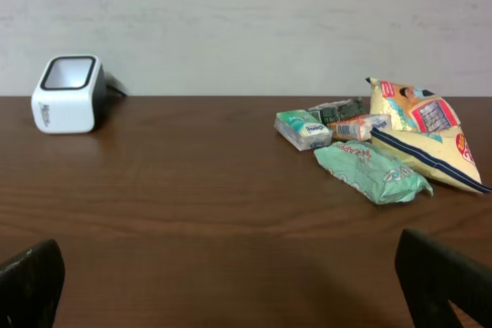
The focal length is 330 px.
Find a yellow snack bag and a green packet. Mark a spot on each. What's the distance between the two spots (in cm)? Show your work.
Yellow snack bag: at (435, 153), depth ≈ 35.2 cm
Green packet: at (361, 166), depth ≈ 36.5 cm
Difference in the image plane ≈ 7.7 cm
Depth difference = 36.5 - 35.2 = 1.3 cm
Straight-line distance = sqrt(difference in the image plane^2 + depth difference^2) = sqrt(7.7^2 + 1.3^2) = 7.8 cm
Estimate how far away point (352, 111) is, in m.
0.480
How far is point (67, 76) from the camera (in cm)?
49.9
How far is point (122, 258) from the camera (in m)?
0.302
